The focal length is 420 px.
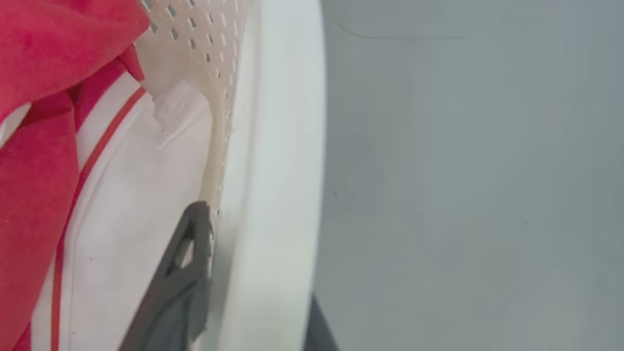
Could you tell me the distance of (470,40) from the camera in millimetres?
233

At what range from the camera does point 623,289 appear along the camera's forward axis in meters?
0.22

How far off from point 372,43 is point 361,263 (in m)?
0.11

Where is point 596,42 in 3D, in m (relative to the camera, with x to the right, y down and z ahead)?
(0.138, -0.066, 0.237)

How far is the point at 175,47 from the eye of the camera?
16.8cm

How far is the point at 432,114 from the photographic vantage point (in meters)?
0.23

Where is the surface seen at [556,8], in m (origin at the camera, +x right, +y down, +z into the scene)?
(0.121, -0.085, 0.238)

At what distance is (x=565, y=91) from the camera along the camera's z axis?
0.23 meters

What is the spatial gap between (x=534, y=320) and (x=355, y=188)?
0.10 m

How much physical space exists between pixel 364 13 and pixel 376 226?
11.2cm

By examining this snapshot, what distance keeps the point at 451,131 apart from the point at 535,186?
0.151 feet

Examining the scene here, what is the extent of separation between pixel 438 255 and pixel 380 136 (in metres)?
0.06

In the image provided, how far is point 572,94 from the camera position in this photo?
23.3 cm

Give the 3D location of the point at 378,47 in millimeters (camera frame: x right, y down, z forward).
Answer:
(33, -66, 230)

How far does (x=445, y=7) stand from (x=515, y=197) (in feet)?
0.34

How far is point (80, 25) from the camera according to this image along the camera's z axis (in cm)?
11.9

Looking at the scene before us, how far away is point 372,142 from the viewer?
0.22 meters

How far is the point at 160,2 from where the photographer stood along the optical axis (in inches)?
6.16
